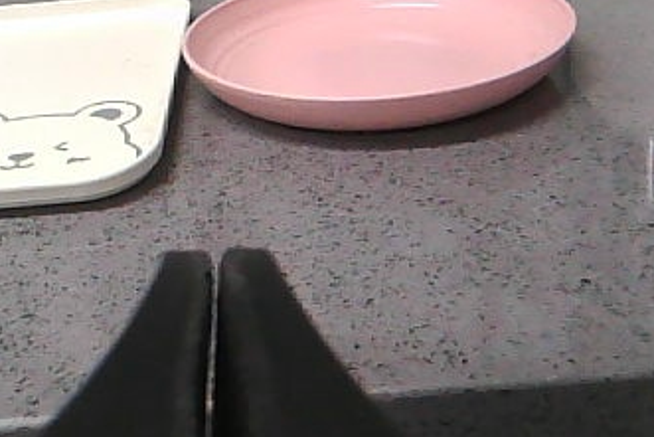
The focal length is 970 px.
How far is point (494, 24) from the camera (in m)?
0.526
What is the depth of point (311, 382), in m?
0.085
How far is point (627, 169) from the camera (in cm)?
39.4
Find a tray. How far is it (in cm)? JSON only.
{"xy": [26, 103], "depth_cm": 52.4}
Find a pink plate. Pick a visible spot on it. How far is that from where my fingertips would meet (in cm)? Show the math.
Where the fingertips would meet: pixel (218, 323), depth ≈ 12.0 cm
Pink plate: pixel (368, 48), depth ≈ 53.3 cm
Forward = object depth - fingertip depth = 53.3 - 12.0 = 41.3 cm
Right of the fingertips ≈ 8.2 cm
Down from the fingertips ≈ -4.7 cm
Total distance = √(forward² + right² + down²) = √(41.3² + 8.2² + (-4.7)²) = 42.4 cm
